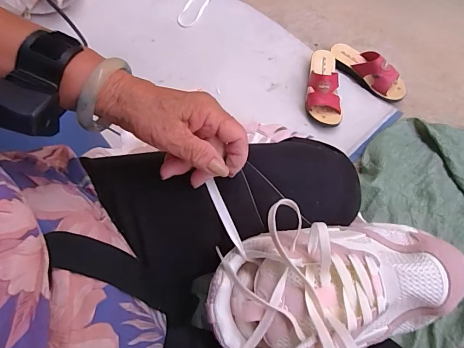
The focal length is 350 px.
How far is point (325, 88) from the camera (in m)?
0.856
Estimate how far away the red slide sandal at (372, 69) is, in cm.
93.2
